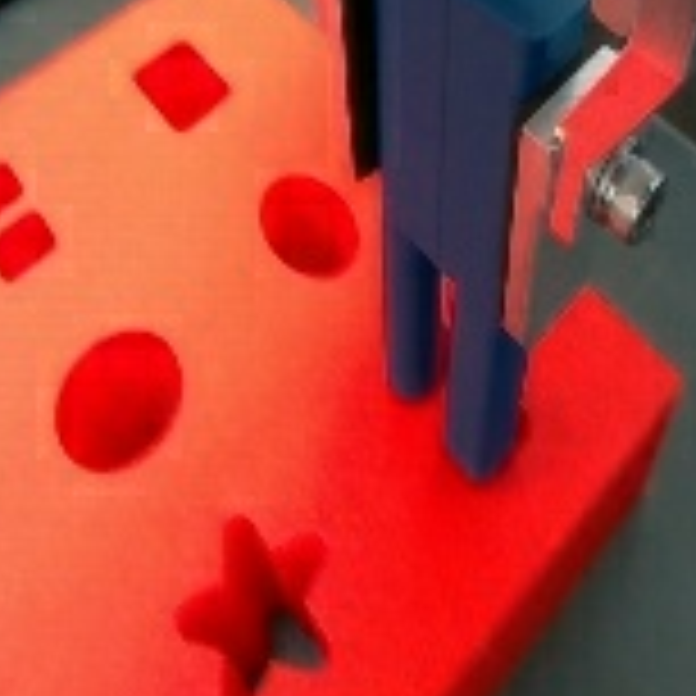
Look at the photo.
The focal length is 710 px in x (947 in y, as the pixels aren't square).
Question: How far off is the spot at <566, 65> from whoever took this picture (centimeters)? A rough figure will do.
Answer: 11

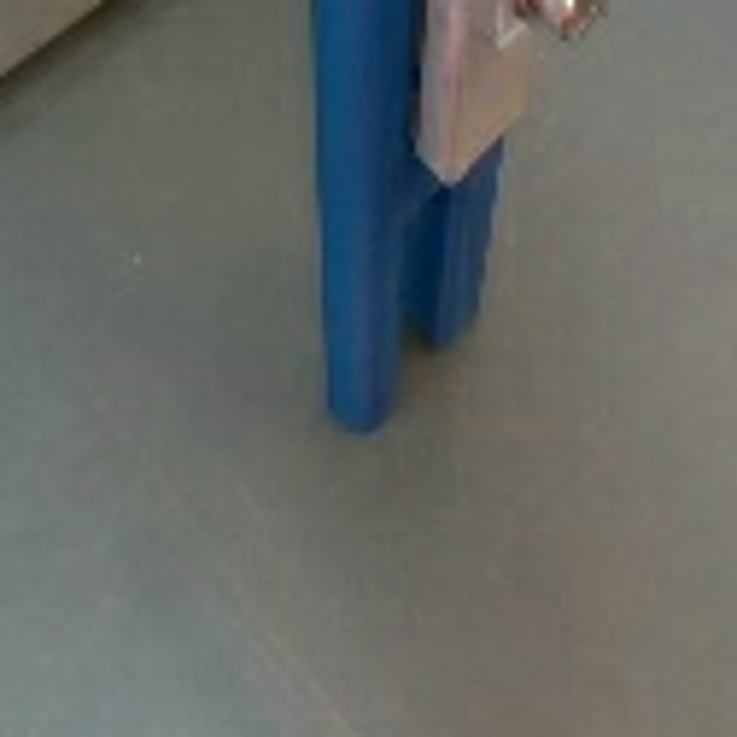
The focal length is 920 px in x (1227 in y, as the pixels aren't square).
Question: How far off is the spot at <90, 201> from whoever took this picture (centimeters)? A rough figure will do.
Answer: 22

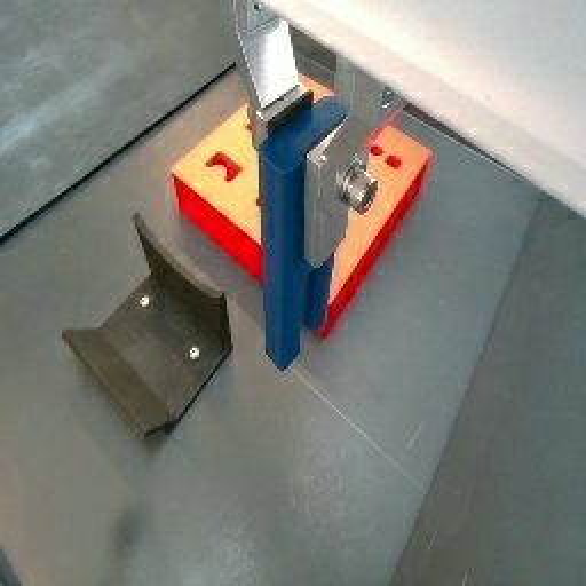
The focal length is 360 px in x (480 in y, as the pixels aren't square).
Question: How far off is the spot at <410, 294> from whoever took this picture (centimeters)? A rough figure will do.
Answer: 41

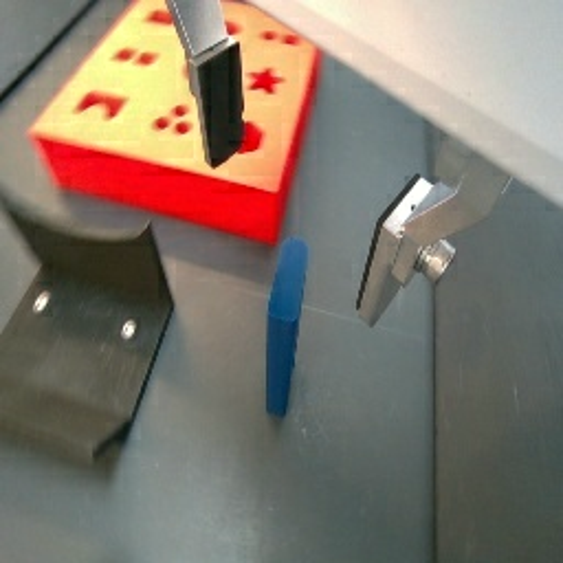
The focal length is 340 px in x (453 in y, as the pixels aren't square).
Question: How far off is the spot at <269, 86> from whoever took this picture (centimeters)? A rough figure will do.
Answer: 34

